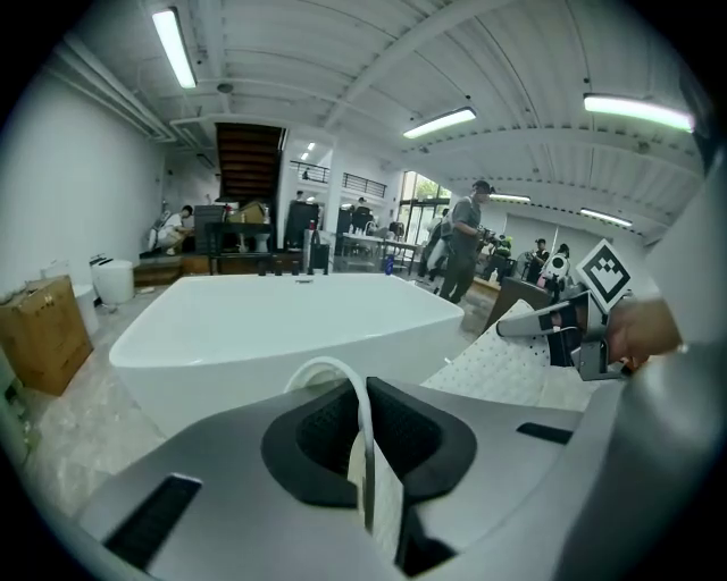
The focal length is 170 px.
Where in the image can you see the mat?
[357, 454]

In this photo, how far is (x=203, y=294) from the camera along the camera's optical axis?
64.0 centimetres

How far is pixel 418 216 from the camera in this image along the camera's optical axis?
16.934 feet

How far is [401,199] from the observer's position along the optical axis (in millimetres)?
5279

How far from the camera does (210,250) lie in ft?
6.646

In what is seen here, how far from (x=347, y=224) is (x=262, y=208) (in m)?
1.686

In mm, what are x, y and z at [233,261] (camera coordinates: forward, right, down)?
(2545, -2198, -542)

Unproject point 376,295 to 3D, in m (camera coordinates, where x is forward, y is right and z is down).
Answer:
(1.033, 0.093, 0.017)

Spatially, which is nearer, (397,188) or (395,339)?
(395,339)

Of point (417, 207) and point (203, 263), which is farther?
point (417, 207)

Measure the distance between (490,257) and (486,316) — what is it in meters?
2.483

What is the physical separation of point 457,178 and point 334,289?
5281 mm

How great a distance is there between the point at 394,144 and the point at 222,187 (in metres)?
4.293

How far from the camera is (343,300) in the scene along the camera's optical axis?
2.908 ft

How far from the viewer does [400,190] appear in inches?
203.99

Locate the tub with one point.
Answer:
(284, 330)

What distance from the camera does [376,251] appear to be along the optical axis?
403.4 cm

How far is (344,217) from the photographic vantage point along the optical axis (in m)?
3.447

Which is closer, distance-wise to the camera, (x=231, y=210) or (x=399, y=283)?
(x=399, y=283)
